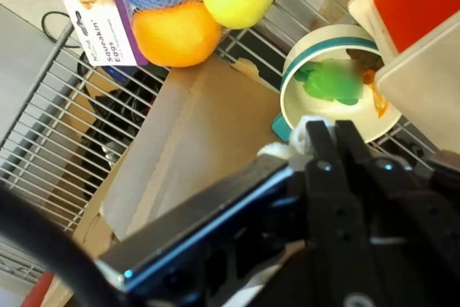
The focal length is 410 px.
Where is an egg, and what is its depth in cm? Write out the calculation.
Location: (190, 17)
Edge pixels: (138, 44), (221, 26)
Span in pixels = sqrt((221 - 138)^2 + (44 - 26)^2) = 85 px
Actual span ≈ 8.3 cm
Depth = focal length * actual span / span in pixels = 410 * 8.3 / 85 = 40.0 cm
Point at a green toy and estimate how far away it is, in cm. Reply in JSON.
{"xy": [323, 81], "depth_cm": 42.4}
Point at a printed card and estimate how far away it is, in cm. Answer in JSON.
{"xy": [98, 25], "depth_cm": 42.3}
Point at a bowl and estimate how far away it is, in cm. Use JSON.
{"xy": [316, 39], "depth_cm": 39.1}
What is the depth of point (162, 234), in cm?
9.5
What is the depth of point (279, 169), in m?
0.123
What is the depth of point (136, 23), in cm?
38.6
